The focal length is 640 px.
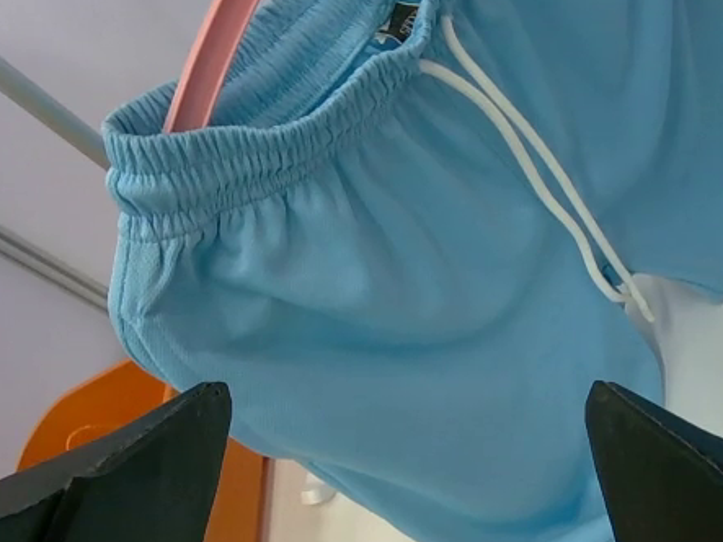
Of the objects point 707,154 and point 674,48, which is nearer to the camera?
point 674,48

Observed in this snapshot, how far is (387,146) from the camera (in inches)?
12.29

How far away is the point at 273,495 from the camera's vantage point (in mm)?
698

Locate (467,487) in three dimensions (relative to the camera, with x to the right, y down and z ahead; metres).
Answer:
(0.067, 0.137, 0.392)

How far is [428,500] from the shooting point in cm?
39.3

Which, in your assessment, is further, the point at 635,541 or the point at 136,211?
the point at 136,211

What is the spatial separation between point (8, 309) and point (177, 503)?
3.210 ft

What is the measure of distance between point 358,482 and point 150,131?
0.222 m

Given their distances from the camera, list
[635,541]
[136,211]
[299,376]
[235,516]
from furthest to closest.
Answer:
[235,516]
[299,376]
[136,211]
[635,541]

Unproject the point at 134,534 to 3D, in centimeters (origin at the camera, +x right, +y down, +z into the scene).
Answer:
(-3.6, 4.2, 10.1)

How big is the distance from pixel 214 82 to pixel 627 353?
0.336 meters

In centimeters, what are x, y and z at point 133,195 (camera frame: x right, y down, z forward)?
(-8.7, -2.9, 25.3)

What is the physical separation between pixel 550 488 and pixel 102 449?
0.387 m

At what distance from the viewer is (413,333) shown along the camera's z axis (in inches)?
13.59

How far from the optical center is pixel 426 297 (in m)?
0.343

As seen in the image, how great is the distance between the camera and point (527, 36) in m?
0.351

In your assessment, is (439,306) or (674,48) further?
(674,48)

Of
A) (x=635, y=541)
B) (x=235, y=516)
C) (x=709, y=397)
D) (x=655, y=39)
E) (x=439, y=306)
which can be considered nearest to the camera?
(x=635, y=541)

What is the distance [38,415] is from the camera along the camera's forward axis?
949 mm

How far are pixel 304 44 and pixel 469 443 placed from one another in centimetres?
24.0

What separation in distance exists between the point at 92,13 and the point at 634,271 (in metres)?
0.576

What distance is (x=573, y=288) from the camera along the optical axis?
0.410 meters

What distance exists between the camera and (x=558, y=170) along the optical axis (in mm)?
358
